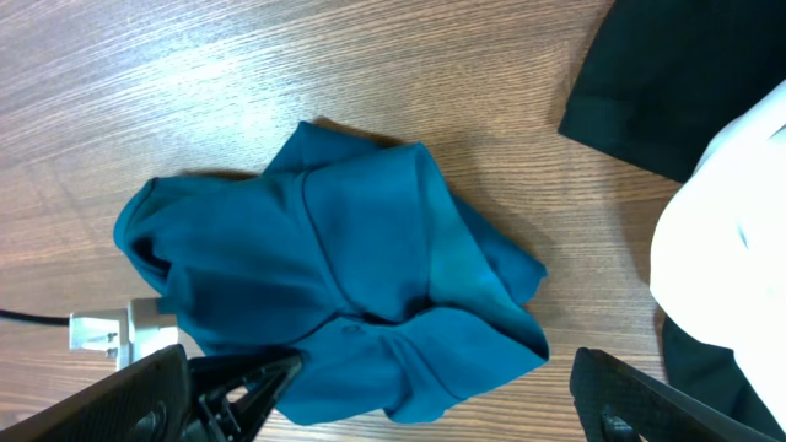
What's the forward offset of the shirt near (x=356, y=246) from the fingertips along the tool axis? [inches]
approximately 6.8 in

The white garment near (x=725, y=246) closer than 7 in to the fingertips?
no

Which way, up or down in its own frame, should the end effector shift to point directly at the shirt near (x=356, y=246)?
down

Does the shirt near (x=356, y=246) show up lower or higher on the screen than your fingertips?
higher

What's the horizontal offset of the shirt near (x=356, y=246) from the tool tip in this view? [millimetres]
24 mm left

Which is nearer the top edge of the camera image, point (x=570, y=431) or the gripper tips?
the gripper tips

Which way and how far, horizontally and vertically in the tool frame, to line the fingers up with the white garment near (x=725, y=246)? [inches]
6.9 in right and 1.1 in down

